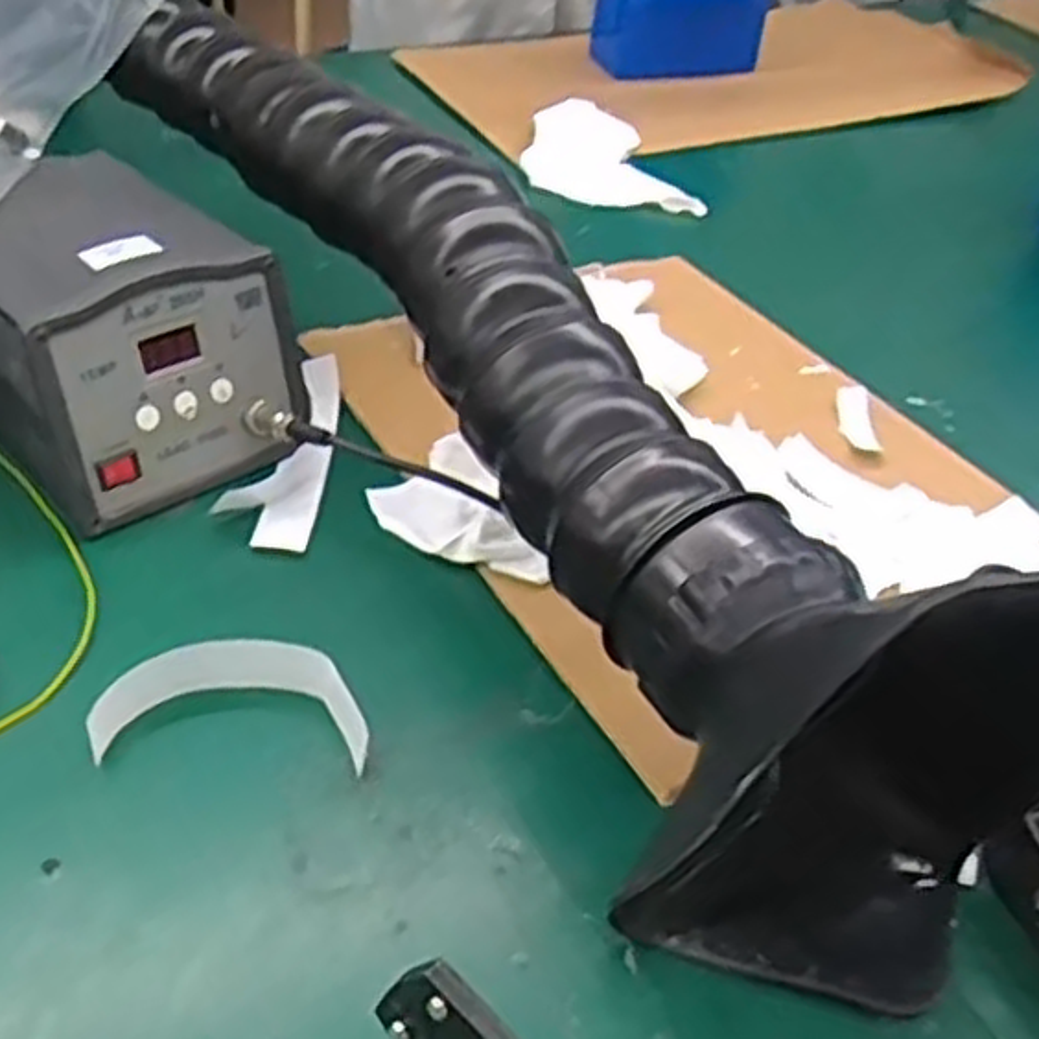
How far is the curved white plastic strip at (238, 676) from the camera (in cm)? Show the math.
Opposite edges: (86, 718), (369, 729)
Actual size ≈ 10.6 cm
Apparent size = √((369 - 86)² + (729 - 718)²) = 283 px
Focal length ≈ 1170 px
Depth = focal length × actual size / apparent size = 1170 × 10.6 / 283 = 43.8 cm
